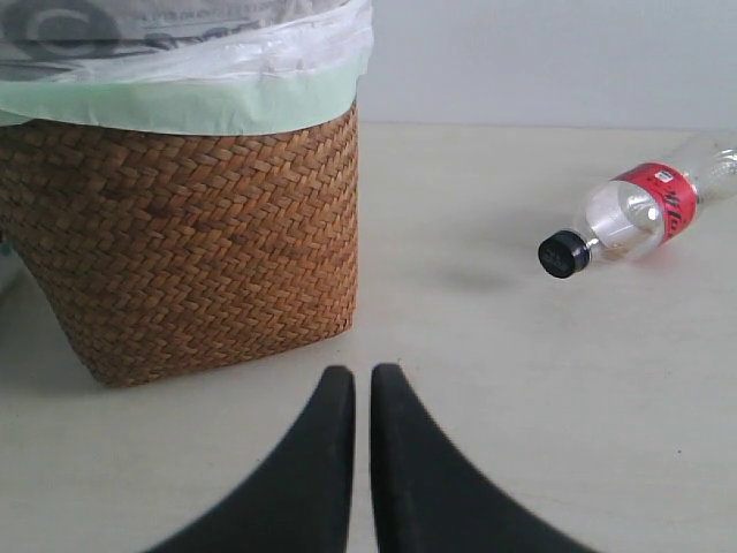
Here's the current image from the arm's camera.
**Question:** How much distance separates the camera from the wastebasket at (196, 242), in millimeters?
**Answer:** about 278 mm

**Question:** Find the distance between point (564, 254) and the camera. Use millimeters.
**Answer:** about 383 mm

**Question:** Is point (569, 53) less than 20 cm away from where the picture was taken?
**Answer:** no

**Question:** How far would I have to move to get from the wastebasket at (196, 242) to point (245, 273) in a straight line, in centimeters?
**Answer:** about 3.5 cm

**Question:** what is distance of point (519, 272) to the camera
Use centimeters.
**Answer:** about 43.0 cm

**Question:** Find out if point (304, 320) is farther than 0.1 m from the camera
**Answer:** yes

